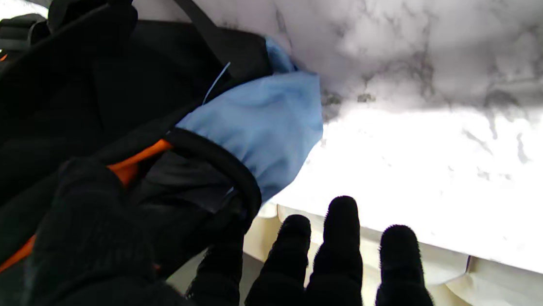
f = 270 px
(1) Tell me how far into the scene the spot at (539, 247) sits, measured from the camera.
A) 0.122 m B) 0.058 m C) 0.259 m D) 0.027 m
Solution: C) 0.259 m
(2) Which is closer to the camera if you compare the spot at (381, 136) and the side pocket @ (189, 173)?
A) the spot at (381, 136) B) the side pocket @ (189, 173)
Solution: B) the side pocket @ (189, 173)
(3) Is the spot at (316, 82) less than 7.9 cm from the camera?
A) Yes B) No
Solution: B) No
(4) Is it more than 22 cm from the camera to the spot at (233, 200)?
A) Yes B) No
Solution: B) No
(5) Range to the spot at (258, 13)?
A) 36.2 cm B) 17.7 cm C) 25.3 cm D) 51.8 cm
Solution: B) 17.7 cm
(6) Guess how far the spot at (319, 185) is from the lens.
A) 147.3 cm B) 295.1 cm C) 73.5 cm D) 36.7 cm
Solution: D) 36.7 cm
